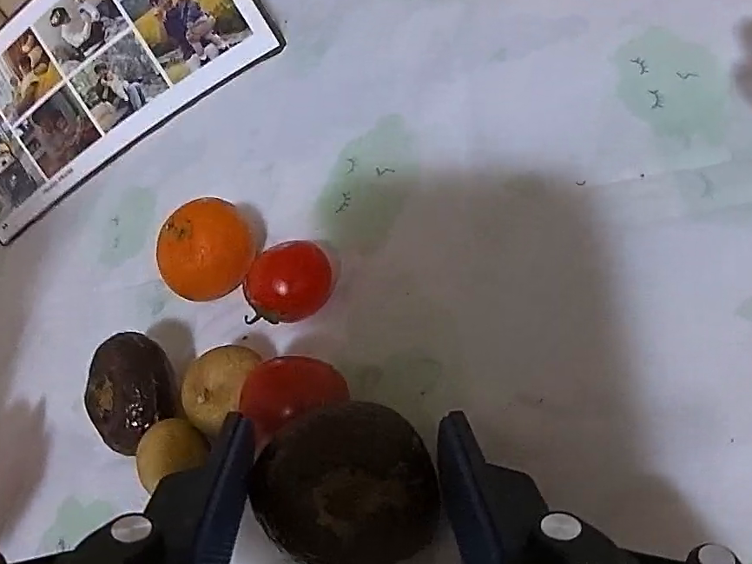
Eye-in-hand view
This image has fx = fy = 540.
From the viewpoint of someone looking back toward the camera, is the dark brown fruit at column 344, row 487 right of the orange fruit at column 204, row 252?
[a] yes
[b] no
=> b
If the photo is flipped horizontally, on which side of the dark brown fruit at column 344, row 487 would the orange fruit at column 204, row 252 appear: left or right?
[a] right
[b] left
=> a
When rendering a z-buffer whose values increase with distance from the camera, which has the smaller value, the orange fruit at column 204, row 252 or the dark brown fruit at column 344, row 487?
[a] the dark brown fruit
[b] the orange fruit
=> a
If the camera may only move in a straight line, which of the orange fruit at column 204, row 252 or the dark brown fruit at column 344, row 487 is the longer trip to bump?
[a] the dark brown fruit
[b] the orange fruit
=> b
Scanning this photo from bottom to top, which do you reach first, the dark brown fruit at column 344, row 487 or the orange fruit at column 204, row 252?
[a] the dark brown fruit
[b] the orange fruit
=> a
